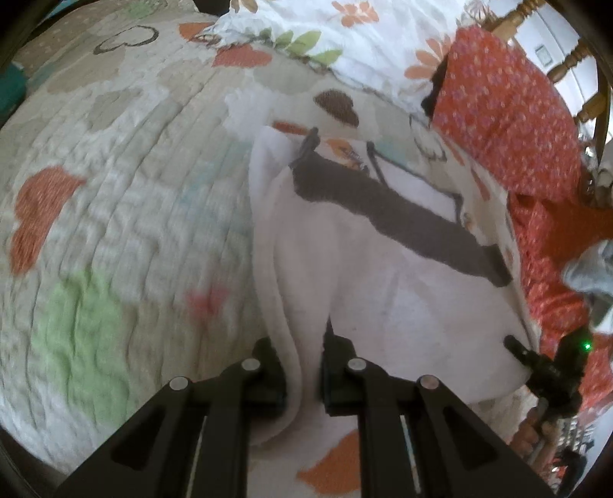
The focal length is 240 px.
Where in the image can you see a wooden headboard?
[561, 71]

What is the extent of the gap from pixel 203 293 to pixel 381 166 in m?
0.24

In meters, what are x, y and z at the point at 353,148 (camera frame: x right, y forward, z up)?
(0.059, 0.252, 0.128)

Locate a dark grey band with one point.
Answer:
(399, 215)

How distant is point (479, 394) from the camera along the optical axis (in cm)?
18.7

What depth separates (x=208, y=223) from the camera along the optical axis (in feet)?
0.51

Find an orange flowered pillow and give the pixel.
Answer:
(510, 115)

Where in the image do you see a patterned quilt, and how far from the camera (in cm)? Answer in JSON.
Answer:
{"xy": [115, 192], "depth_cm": 12.6}

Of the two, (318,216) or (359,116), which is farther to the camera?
(359,116)

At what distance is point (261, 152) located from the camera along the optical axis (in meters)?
0.18

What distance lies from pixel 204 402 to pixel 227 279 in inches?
3.60

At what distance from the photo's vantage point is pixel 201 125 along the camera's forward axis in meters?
0.18

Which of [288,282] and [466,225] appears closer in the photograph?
[288,282]

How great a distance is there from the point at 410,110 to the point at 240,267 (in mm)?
430

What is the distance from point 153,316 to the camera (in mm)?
116

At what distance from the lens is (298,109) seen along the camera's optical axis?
0.788 feet

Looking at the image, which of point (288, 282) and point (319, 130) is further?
point (319, 130)

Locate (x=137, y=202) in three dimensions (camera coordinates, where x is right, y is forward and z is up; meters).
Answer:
(-0.118, 0.134, 0.039)

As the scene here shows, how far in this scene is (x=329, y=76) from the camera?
0.29m

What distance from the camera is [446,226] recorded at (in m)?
0.27

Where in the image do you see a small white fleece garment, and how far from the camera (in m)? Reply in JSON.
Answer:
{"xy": [402, 291], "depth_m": 0.191}

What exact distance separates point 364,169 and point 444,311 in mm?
173
